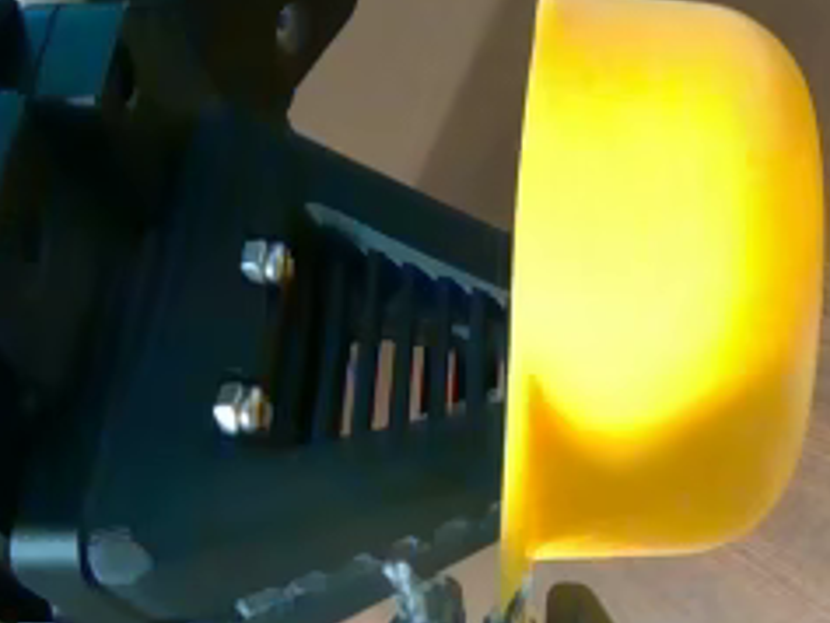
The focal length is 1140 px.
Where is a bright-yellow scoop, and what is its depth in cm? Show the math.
Location: (674, 180)
Opposite edges: (655, 550), (680, 1)
Apparent span = sqrt((680 - 655)^2 + (550 - 1)^2) = 550 px
Physical span ≈ 5.2 cm
Depth = focal length * physical span / apparent span = 1140 * 5.2 / 550 = 10.8 cm
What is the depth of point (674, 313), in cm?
9.6
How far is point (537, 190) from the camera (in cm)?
9.5
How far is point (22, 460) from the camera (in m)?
0.133
